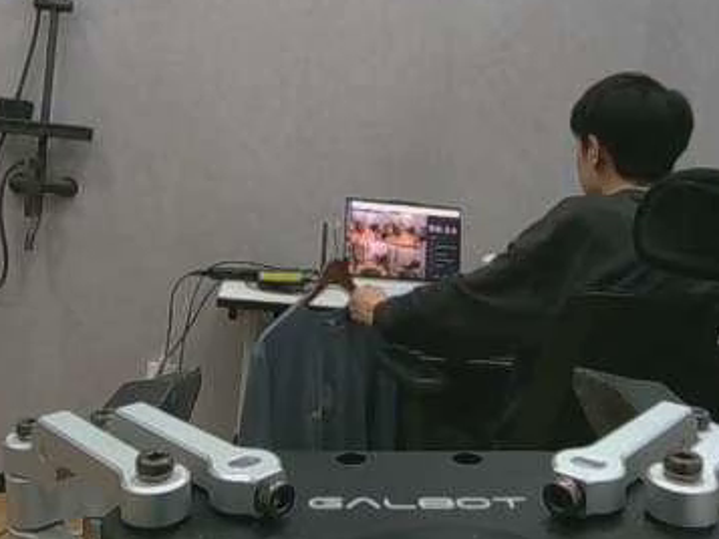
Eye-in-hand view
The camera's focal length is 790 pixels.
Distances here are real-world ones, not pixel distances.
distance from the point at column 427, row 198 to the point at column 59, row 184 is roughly 1.10 m
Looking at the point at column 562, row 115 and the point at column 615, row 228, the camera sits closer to the point at column 615, row 228.
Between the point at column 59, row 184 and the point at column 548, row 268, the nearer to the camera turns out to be the point at column 548, row 268.
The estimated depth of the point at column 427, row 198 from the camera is 2.45 m.
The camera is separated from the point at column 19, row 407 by 2.35 m.
